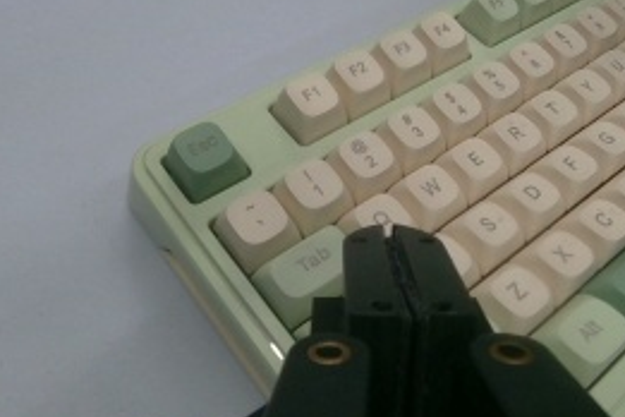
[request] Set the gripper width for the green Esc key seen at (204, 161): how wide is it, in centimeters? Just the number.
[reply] 2.0
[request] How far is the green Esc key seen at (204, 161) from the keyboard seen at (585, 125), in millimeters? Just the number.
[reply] 126
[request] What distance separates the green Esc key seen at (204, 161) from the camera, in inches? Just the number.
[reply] 5.6
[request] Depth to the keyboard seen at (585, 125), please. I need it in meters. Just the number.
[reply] 0.175
